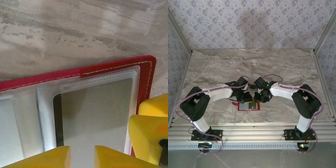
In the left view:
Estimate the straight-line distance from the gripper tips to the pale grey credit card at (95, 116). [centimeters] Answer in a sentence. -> Distance from the claw tips to the pale grey credit card at (95, 116) is estimated at 2.6 centimeters.
